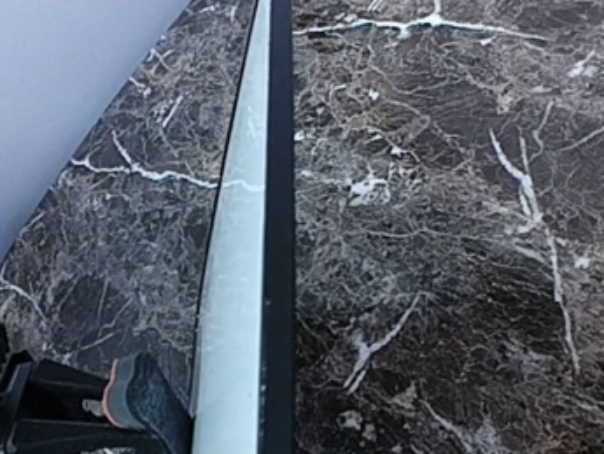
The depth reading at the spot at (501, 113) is 39 cm.
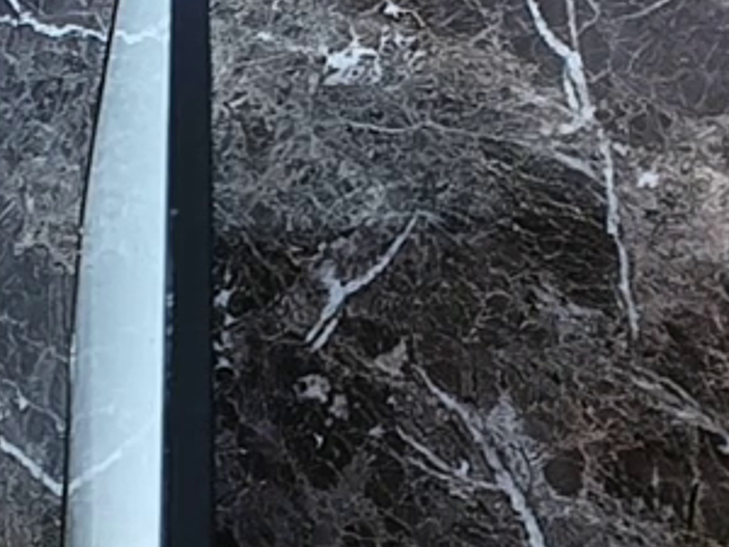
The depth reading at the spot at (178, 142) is 10 cm.
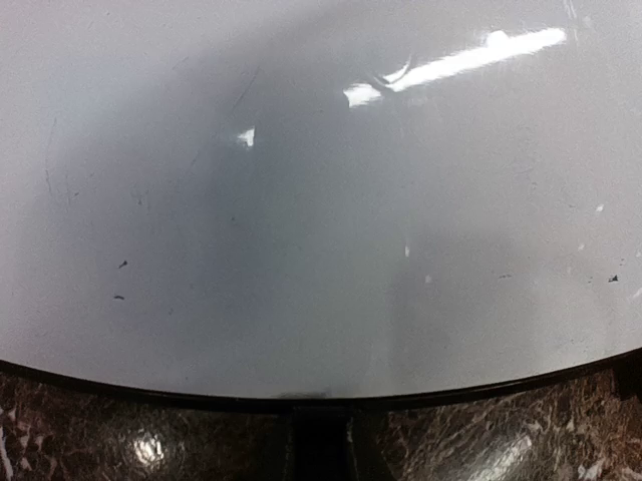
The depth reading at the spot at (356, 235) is 12 cm.
